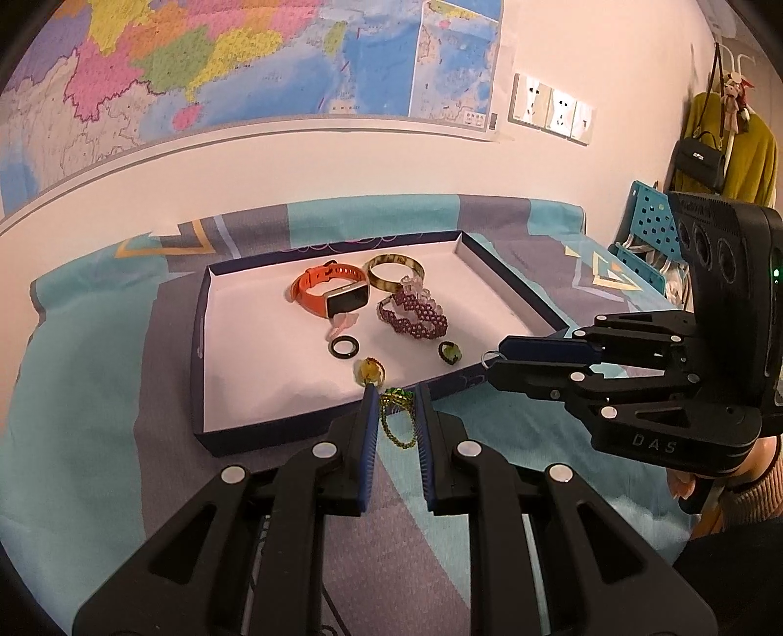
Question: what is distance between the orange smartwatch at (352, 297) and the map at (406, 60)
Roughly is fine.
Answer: They're about 12 inches apart.

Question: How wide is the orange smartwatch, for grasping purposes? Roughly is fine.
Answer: Approximately 3 inches.

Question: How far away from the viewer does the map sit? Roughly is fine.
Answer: Estimated at 11 inches.

